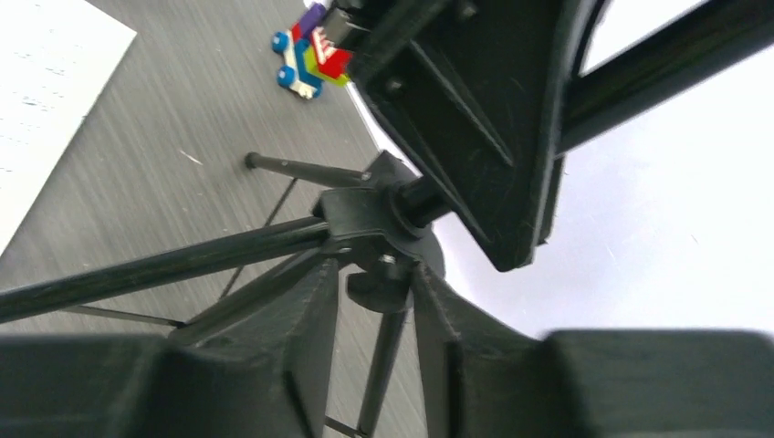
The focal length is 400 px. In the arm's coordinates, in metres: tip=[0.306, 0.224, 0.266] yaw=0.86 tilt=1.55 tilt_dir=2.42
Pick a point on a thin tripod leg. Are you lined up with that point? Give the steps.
Thin tripod leg: at (391, 328)
Going straight down, the gripper lands at: (374, 271)
Error right in the picture: about 0.043 m
Error up in the picture: about 0.002 m
Picture right, in the arm's axes = (cos(yaw), sin(yaw)) = (cos(0.86), sin(0.86)) = (0.652, 0.758)
Picture up, in the arm's axes = (-sin(yaw), cos(yaw)) = (-0.758, 0.652)
Move = error right * picture right + error up * picture up = 0.043 * (0.652, 0.758) + 0.002 * (-0.758, 0.652) = (0.027, 0.034) m
Goal = tip + move = (0.306, 0.224) + (0.027, 0.034) = (0.333, 0.258) m
Length of the move = sqrt(0.027^2 + 0.034^2) = 0.043 m
Lined up (within 0.02 m)? 0.043 >= 0.02, so no
